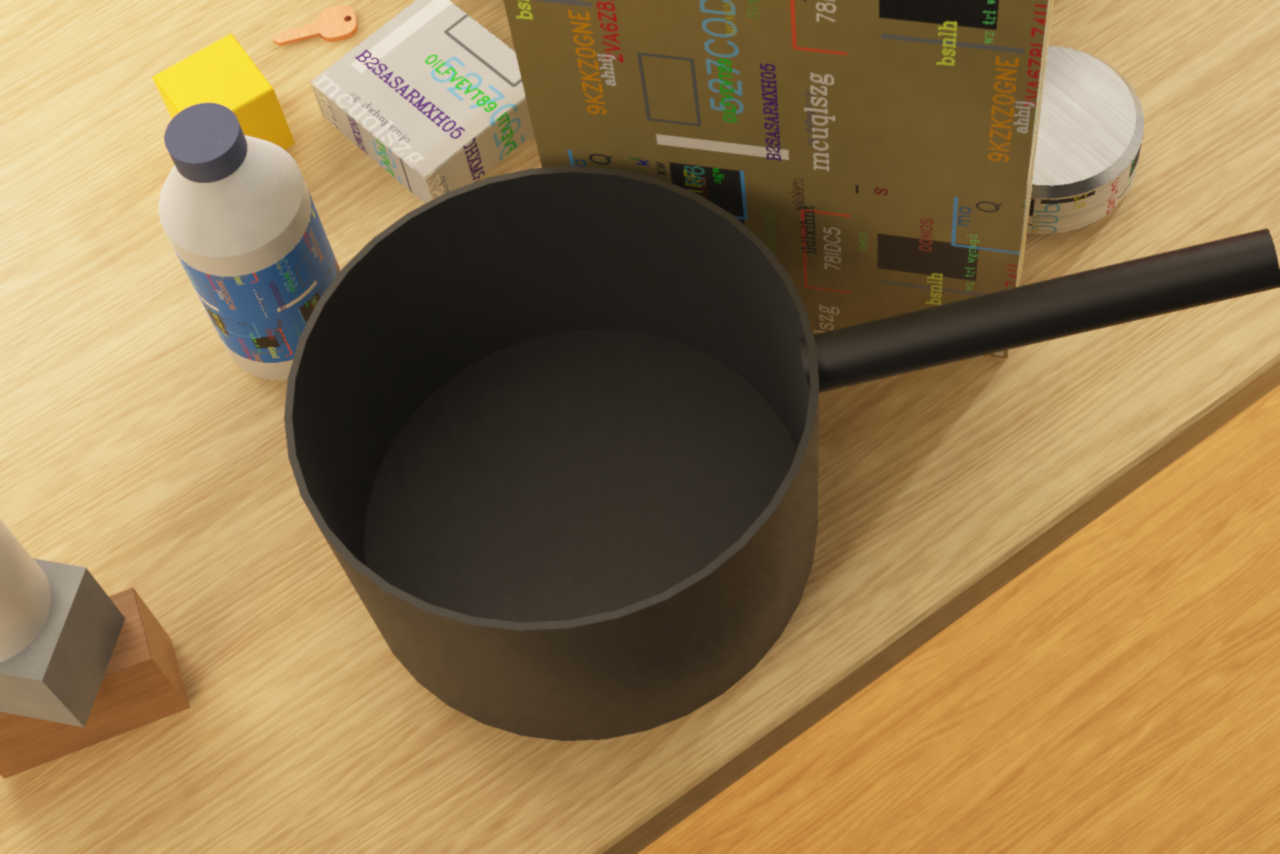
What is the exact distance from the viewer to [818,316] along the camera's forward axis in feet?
2.870

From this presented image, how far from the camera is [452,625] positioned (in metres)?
0.715

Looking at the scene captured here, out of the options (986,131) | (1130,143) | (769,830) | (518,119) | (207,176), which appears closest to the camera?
(986,131)

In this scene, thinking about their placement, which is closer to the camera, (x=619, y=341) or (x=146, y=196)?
(x=619, y=341)

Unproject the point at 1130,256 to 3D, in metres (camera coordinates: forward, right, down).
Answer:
(0.891, 0.216, -0.075)

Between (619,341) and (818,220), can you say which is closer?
(818,220)

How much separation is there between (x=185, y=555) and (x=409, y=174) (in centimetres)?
20.3

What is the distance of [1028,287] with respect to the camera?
0.738 meters

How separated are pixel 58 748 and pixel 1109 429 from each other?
45.1cm

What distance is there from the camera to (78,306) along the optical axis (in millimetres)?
933

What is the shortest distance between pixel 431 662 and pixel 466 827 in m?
0.071

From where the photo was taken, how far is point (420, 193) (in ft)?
3.072

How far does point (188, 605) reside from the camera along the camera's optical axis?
0.851 m

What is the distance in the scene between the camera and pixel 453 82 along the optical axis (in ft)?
3.088

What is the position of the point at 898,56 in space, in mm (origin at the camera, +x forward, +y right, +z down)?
(715, 91, -131)

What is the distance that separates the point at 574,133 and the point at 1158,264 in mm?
231

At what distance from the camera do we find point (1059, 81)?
0.898 meters
